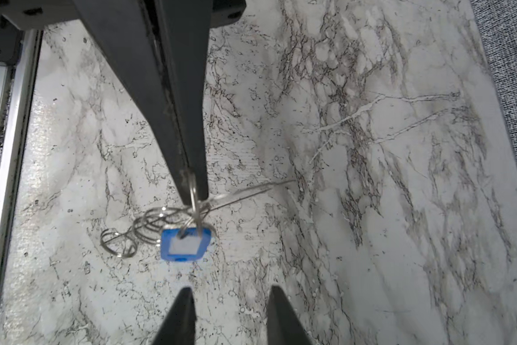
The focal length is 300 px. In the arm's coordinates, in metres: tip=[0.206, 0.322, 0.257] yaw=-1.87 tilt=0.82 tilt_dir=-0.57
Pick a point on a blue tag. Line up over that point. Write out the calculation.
Blue tag: pixel (188, 249)
Spot straight below the gripper: (166, 257)
Error right in the picture: about -0.009 m (measured in the arm's xy plane; from this camera angle, the point appears right of the landing spot)
Error up in the picture: about 0.014 m
Picture right, in the arm's axes = (cos(yaw), sin(yaw)) = (cos(-1.87), sin(-1.87)) = (-0.295, -0.956)
Picture up, in the arm's axes = (-sin(yaw), cos(yaw)) = (0.956, -0.295)
Move = error right * picture right + error up * picture up = -0.009 * (-0.295, -0.956) + 0.014 * (0.956, -0.295) = (0.016, 0.004) m
Goal = tip + move = (0.206, 0.322) + (0.016, 0.004) = (0.222, 0.326) m
Distance to move = sqrt(0.016^2 + 0.004^2) = 0.016 m
Lined up before moving (within 0.02 m)? 0.016 < 0.02, so yes
